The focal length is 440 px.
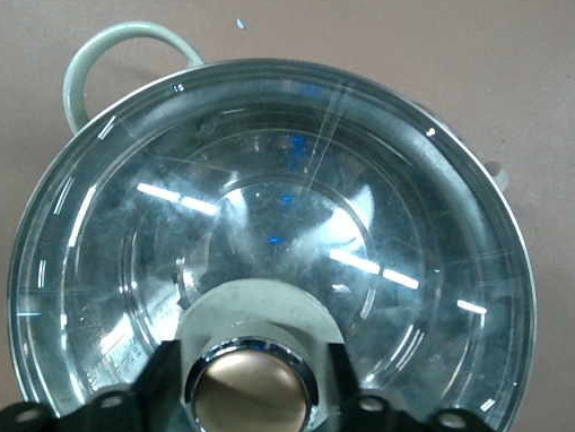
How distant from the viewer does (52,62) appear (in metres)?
0.318

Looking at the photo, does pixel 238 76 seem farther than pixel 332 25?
No

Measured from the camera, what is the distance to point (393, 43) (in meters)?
0.306

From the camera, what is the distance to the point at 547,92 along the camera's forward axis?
0.307m

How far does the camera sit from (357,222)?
0.205 metres

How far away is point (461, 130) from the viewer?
31.2 cm

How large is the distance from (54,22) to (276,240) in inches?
9.81

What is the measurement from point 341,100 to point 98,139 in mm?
106

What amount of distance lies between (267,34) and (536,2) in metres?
0.186

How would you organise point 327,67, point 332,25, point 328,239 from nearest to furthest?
point 327,67, point 328,239, point 332,25

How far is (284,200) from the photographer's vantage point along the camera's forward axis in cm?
20.5

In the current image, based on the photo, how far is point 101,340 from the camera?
213mm

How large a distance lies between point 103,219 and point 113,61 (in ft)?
0.541

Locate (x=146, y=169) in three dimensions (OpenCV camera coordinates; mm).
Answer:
(-66, -22, 203)

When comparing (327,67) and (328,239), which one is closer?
(327,67)

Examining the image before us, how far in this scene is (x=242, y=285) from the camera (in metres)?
0.164

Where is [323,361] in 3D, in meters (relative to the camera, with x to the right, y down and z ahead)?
(0.013, 0.052, 0.157)

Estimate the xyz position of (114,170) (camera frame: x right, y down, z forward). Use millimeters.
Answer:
(-79, -21, 198)

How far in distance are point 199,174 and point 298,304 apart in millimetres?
82

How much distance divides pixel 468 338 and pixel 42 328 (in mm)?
195

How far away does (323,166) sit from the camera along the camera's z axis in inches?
7.94

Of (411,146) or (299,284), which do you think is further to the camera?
(299,284)

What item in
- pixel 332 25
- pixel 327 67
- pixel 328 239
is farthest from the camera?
pixel 332 25
